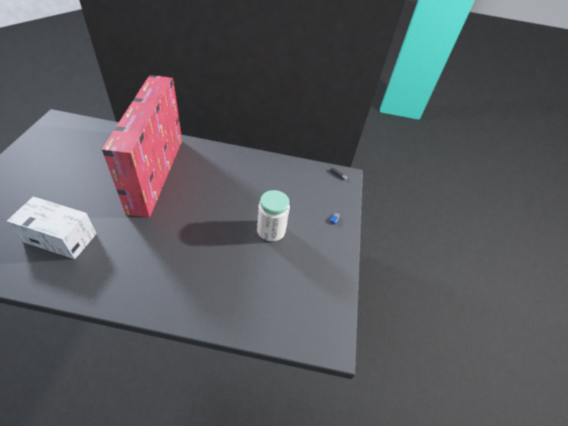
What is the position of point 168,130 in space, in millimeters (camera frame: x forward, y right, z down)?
(882, -290, -208)

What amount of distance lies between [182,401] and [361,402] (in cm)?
65.5

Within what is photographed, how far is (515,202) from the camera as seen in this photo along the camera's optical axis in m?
2.127

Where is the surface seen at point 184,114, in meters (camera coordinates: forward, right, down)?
(1.337, -0.380, -0.375)

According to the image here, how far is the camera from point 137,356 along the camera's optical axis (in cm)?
133.5

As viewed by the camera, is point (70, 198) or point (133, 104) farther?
point (70, 198)

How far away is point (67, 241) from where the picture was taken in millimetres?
693

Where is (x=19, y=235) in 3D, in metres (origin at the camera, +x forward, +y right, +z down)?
(0.727, -0.549, 0.048)

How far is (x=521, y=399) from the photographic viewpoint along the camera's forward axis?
1380 mm

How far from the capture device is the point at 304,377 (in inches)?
53.10

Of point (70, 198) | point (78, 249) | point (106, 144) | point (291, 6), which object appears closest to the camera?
point (106, 144)

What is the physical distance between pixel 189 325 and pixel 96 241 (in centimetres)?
29.0

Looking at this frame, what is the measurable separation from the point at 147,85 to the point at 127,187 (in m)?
0.264

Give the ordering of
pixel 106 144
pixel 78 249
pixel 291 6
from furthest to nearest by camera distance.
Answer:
pixel 291 6 > pixel 78 249 > pixel 106 144

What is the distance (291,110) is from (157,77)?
0.510m

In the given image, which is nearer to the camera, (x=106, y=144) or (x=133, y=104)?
(x=106, y=144)

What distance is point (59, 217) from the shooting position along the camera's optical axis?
710 millimetres

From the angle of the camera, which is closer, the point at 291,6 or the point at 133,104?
the point at 133,104

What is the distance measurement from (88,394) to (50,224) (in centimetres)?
85.0

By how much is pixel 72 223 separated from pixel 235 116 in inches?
29.47

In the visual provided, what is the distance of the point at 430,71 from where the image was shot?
234.8 cm

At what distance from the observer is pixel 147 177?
0.778 metres

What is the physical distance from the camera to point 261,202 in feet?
2.440
